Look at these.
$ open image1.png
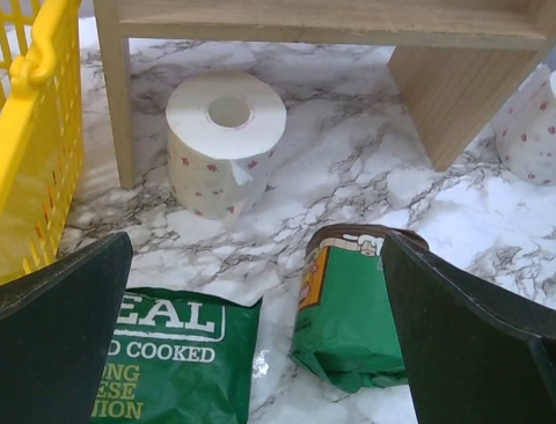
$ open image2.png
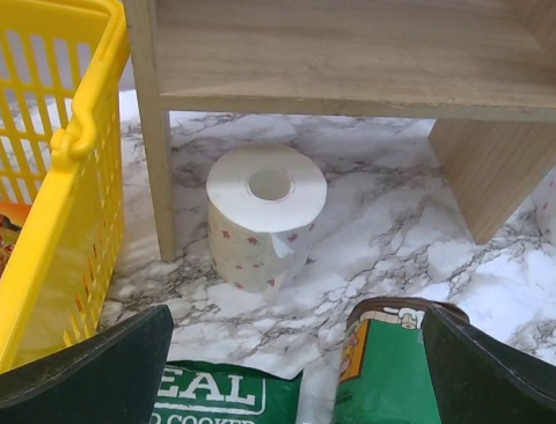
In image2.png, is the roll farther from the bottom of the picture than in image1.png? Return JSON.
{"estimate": "no"}

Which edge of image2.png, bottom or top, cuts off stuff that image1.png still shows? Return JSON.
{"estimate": "bottom"}

